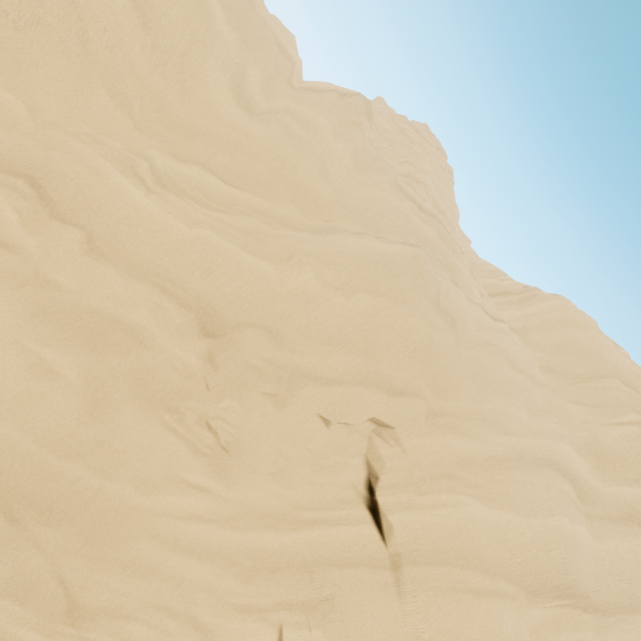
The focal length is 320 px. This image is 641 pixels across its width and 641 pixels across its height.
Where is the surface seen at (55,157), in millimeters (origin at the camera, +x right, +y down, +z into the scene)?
(-4830, -2968, 5844)

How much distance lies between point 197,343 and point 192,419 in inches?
64.6

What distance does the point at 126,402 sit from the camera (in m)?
6.28

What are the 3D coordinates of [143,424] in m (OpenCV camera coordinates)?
(-3.55, 2.08, 6.43)

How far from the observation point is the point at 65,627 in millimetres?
5855

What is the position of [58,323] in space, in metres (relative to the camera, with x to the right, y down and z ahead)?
(-4.65, 0.04, 5.70)

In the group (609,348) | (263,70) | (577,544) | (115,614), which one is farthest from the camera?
(609,348)

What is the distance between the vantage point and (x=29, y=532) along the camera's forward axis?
17.8 ft

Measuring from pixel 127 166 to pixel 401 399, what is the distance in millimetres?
7619

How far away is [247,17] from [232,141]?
2.69m

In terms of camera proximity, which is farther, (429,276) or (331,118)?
(331,118)

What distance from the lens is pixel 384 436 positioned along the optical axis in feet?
26.5

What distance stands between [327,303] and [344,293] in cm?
45

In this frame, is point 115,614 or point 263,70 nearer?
point 115,614

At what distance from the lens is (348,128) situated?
8484 millimetres

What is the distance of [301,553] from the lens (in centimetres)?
715

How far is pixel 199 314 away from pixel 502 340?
25.6 feet

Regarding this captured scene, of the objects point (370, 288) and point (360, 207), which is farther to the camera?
point (360, 207)

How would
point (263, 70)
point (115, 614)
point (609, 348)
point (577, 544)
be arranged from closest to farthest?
1. point (115, 614)
2. point (577, 544)
3. point (263, 70)
4. point (609, 348)

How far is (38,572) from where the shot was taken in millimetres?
5504

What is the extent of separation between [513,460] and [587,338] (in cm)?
549

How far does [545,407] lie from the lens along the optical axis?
839 cm

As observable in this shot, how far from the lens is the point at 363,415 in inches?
288
